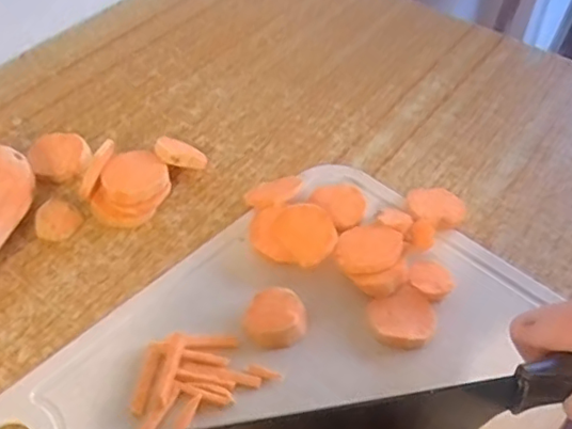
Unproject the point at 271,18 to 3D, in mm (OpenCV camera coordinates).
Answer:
(-10, -137, 435)

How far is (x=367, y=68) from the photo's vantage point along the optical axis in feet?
1.343

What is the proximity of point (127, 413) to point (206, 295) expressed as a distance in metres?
0.065

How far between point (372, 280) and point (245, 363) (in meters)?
0.069

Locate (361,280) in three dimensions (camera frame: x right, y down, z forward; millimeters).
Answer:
(35, 31, 285)

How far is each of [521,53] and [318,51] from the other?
138 millimetres

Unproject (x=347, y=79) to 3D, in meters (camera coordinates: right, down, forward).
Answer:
(0.040, -0.088, 0.402)

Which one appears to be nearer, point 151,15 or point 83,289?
point 83,289

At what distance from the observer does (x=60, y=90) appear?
377 mm

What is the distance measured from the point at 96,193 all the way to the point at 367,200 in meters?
0.139

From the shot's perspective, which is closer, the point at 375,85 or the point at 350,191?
the point at 350,191

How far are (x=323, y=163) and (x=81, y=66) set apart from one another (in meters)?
0.167

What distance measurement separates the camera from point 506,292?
0.968ft

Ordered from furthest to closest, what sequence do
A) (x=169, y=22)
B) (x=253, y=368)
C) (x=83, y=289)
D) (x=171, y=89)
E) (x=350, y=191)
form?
(x=169, y=22)
(x=171, y=89)
(x=350, y=191)
(x=83, y=289)
(x=253, y=368)

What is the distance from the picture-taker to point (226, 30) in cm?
42.5

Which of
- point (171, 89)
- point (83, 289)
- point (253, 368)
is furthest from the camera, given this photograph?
point (171, 89)

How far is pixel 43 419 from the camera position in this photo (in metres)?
0.248

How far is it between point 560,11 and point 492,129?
35.53 inches

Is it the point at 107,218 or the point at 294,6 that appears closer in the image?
the point at 107,218

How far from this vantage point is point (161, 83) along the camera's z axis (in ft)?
1.277

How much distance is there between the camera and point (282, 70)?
404mm

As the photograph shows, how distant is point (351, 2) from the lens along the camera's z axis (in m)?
0.452

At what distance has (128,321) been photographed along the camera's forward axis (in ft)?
0.915
